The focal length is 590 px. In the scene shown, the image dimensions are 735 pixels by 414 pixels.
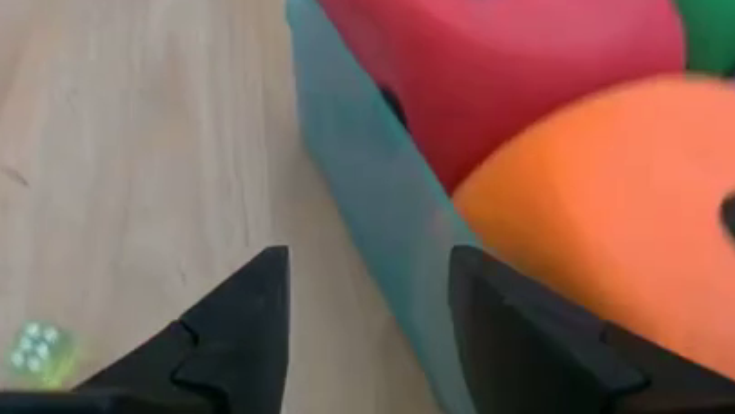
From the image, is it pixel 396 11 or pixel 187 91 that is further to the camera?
pixel 187 91

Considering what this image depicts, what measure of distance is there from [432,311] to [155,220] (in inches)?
3.65

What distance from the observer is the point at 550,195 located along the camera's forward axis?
120 millimetres

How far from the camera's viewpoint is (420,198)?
0.140 m

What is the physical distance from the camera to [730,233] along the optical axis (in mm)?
116

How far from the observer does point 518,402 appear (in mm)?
83

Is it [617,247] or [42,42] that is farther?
[42,42]

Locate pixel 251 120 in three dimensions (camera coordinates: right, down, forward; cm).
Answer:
(-4.3, -3.2, 21.7)

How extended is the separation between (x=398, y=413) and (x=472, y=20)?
105 mm

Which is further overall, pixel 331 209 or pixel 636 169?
pixel 331 209

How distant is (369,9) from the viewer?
15.6 centimetres

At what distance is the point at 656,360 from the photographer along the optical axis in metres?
0.069

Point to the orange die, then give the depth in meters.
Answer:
(672, 233), 0.115 meters

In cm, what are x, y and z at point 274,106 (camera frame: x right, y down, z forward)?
(-3.5, -3.8, 22.3)

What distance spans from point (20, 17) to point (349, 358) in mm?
187

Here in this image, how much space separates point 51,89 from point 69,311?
0.090m

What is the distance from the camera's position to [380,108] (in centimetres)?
14.8

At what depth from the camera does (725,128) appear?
0.432 ft
